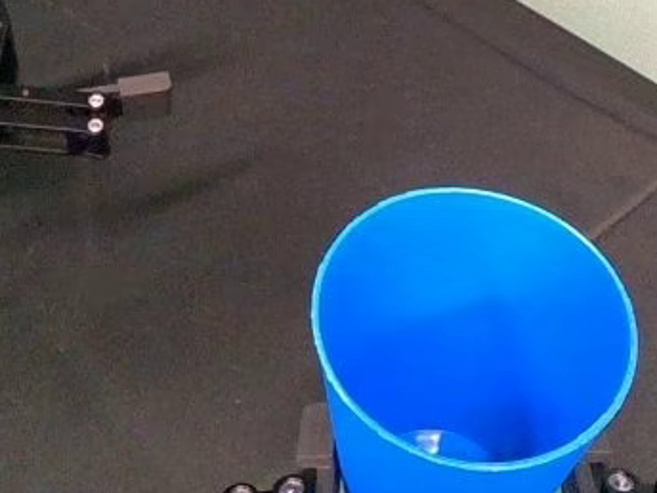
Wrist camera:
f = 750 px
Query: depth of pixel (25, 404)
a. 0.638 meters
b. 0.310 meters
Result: b
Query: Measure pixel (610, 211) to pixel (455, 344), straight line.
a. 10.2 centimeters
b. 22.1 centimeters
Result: b
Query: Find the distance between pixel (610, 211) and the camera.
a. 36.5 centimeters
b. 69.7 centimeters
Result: a
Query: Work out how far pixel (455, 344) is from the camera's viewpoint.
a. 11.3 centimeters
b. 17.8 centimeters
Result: b
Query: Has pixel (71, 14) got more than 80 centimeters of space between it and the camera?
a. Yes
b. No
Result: b
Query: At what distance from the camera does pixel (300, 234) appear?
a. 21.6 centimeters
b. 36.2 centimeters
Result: b
